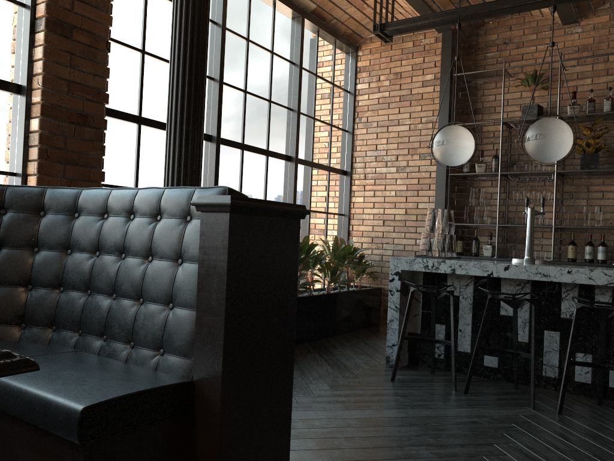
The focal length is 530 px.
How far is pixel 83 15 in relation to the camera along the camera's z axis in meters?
3.50

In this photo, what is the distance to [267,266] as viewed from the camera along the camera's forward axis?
2.01 meters

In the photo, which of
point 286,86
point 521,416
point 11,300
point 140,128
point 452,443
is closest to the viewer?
point 11,300

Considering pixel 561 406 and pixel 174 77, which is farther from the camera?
pixel 561 406

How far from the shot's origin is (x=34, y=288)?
2.43 meters

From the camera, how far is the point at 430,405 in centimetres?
336

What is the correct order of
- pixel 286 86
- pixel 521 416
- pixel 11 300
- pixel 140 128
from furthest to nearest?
pixel 286 86
pixel 140 128
pixel 521 416
pixel 11 300

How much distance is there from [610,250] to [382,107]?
300cm

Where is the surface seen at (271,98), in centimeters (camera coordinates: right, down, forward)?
(-36, -137, 552)

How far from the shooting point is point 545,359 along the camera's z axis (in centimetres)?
386

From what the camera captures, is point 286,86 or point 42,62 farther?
point 286,86

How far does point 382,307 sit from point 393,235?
0.89 m

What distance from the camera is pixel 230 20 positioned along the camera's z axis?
196 inches

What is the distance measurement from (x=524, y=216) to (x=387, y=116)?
6.54ft

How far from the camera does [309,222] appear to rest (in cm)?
616

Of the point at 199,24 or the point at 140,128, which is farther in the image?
the point at 140,128

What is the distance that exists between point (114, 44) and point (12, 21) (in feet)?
2.46

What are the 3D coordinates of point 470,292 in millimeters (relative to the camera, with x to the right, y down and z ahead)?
(1289, 488, 4181)

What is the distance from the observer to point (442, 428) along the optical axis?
9.66 feet

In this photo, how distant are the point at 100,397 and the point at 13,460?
1.46 ft

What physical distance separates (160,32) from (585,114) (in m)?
4.15

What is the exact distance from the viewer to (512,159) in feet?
20.0

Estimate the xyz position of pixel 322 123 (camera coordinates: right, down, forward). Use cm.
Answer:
(18, -127, 634)
